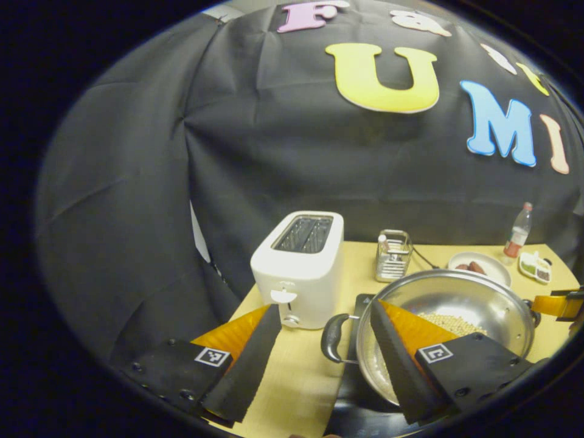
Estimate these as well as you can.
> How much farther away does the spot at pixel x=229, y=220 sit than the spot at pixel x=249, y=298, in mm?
Looks like 256 mm.
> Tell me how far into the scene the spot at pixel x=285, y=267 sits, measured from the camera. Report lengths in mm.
The camera is 275 mm from the spot at pixel x=285, y=267.
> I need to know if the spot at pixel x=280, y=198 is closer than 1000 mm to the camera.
Yes.
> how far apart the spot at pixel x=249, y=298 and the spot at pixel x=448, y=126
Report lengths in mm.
approx 772 mm
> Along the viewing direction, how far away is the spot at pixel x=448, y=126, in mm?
Close to 362 mm.
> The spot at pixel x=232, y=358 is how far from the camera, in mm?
Maybe 67 mm.
